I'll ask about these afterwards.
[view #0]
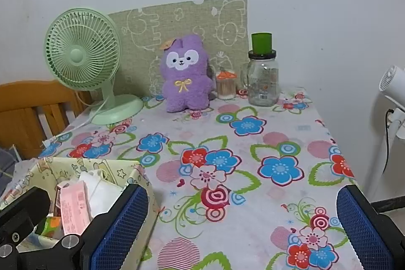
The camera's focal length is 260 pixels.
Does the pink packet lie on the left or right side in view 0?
left

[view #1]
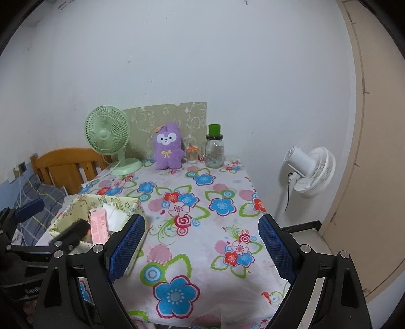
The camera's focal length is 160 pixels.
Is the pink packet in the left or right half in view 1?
left

